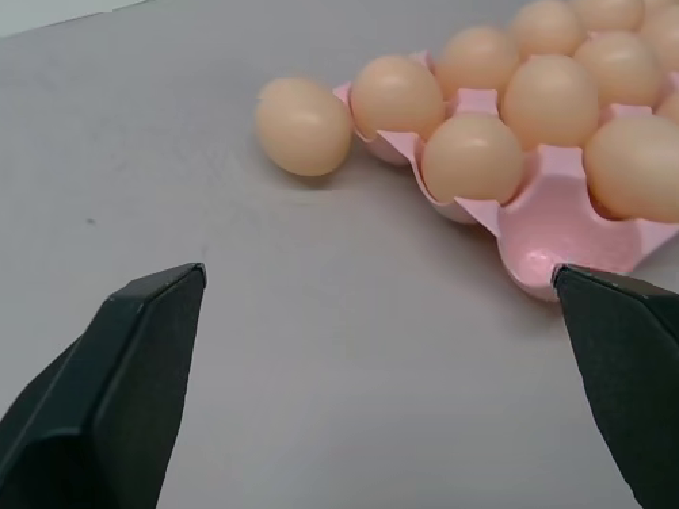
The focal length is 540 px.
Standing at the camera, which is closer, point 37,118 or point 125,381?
point 125,381

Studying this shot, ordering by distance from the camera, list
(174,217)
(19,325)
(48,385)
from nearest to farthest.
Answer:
(48,385) → (19,325) → (174,217)

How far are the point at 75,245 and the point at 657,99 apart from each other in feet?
0.836

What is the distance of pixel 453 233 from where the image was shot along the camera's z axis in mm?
223

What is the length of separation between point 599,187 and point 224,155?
0.156 m

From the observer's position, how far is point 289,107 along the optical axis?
0.214m

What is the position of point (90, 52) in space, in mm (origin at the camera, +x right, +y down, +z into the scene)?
(-137, -111, 288)

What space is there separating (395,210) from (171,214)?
0.304 feet

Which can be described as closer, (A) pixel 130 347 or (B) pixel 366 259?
(A) pixel 130 347

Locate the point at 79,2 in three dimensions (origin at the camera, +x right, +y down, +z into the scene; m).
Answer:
(-0.159, -0.155, 0.320)

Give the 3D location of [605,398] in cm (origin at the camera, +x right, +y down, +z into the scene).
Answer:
(4.3, 2.4, 8.7)

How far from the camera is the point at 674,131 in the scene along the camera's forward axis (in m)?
0.195

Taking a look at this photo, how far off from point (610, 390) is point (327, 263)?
5.18 inches

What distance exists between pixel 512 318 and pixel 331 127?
0.103m

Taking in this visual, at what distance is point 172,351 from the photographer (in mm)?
82

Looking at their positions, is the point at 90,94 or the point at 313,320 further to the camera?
the point at 90,94

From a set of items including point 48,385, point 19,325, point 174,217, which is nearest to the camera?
point 48,385

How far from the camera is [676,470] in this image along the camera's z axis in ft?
0.228

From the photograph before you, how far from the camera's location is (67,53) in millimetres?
285

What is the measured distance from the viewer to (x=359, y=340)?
0.184m

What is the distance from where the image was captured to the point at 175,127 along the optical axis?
25.2 centimetres

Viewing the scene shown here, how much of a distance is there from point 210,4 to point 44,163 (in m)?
0.162

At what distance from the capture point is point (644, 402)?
7.6 cm
